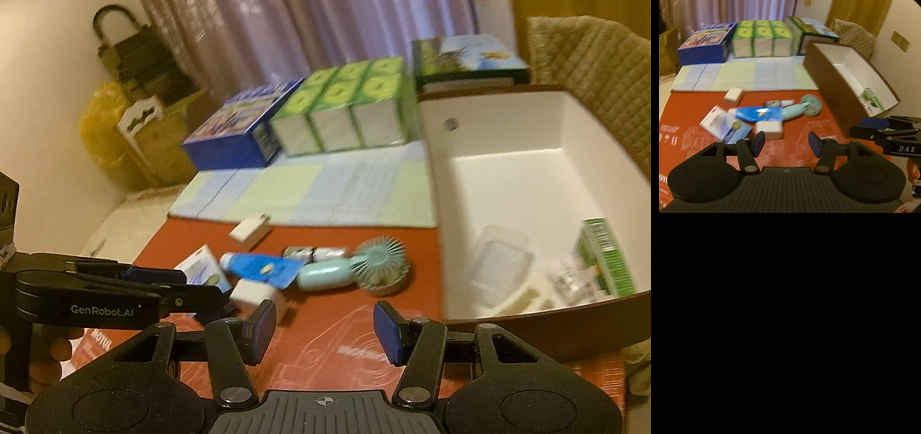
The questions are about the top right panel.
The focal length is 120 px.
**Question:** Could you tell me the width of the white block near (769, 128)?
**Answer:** 61 mm

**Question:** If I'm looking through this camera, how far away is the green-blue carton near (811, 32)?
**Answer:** 441 mm

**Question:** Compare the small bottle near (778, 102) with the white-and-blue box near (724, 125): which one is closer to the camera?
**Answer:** The white-and-blue box

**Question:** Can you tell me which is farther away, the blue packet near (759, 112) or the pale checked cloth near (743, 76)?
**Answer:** The pale checked cloth

